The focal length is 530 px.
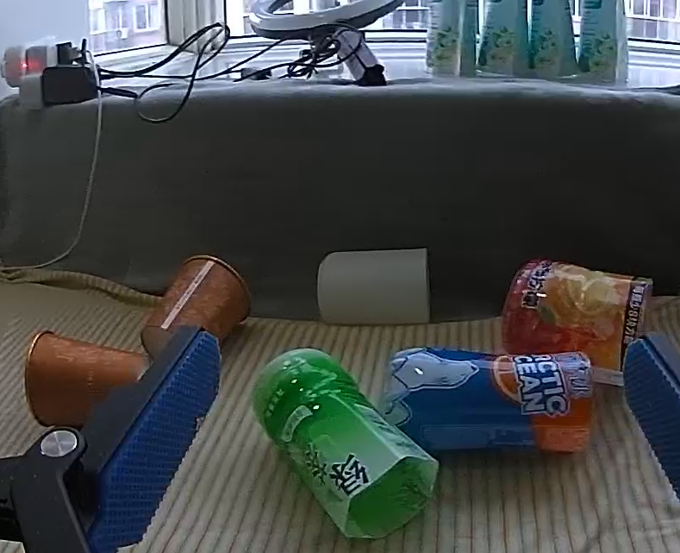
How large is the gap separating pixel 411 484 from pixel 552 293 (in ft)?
0.539

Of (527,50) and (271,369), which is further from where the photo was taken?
(527,50)

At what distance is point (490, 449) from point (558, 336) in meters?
0.090

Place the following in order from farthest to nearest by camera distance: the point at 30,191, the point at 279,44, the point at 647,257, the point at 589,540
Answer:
the point at 279,44 → the point at 30,191 → the point at 647,257 → the point at 589,540

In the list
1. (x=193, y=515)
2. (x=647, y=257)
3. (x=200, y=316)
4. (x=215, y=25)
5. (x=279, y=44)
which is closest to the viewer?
(x=193, y=515)

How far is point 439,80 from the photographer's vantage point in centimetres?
47.2

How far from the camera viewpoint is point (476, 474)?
0.310 metres

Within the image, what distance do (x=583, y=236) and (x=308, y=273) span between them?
10.62 inches

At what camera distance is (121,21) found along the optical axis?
101.9cm

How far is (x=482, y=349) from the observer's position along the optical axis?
1.383ft

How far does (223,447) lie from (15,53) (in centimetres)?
50.9

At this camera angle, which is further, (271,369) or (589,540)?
(271,369)

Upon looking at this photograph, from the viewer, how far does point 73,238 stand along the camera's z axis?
22.63 inches

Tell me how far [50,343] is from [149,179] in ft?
0.762

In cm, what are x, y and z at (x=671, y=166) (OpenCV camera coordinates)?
(30.3, -9.3, 41.2)

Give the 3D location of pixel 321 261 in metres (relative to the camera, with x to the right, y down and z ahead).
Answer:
(-0.019, -0.014, 0.522)

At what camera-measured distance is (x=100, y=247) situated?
56.8cm

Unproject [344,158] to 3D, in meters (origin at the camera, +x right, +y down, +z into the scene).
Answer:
(0.003, -0.107, 0.477)

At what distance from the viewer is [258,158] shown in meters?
0.492

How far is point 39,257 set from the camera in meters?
0.598

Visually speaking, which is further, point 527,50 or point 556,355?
point 527,50

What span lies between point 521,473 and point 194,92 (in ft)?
1.425

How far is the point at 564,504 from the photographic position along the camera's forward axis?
0.275 metres
